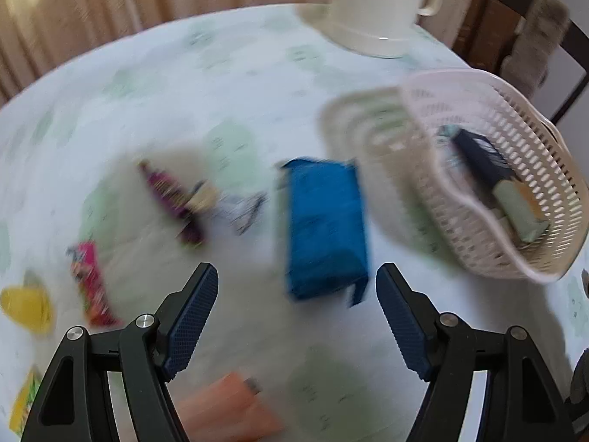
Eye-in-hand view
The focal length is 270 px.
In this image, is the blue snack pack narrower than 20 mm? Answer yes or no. No.
